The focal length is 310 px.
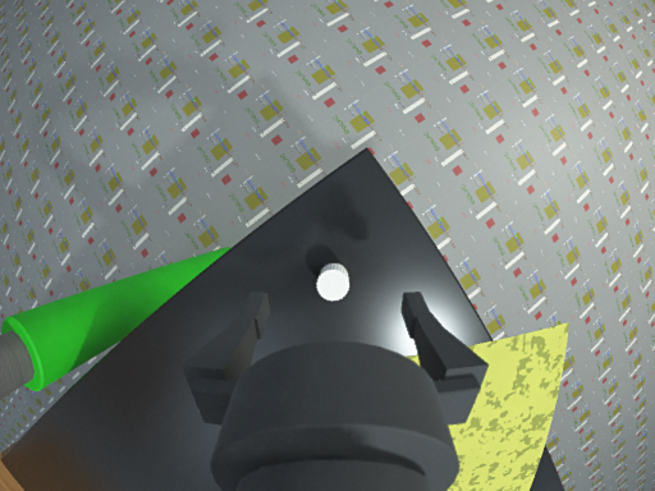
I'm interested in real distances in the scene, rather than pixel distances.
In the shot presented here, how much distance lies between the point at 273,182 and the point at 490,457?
2.812 feet

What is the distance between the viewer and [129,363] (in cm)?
22.4

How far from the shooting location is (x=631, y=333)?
0.907 meters

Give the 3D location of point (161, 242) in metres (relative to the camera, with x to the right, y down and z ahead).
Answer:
(-0.553, -0.011, 0.952)

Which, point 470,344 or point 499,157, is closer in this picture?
point 470,344

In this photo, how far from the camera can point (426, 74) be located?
0.861 metres

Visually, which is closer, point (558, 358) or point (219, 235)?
point (558, 358)

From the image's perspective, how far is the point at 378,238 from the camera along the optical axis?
0.668ft

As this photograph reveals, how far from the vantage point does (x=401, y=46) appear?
2.802 ft

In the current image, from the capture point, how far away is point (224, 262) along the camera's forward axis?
0.210 metres

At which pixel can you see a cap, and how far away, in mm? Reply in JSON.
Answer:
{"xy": [333, 281], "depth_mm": 183}

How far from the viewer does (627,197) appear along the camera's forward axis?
0.855 meters

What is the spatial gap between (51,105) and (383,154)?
1440mm

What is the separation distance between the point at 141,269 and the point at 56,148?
2.286ft

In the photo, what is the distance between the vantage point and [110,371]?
0.742 ft

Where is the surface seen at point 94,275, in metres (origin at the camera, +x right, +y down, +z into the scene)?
(-0.902, 0.116, 0.980)

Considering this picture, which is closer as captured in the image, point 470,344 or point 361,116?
point 470,344

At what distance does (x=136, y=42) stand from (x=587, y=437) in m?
2.676
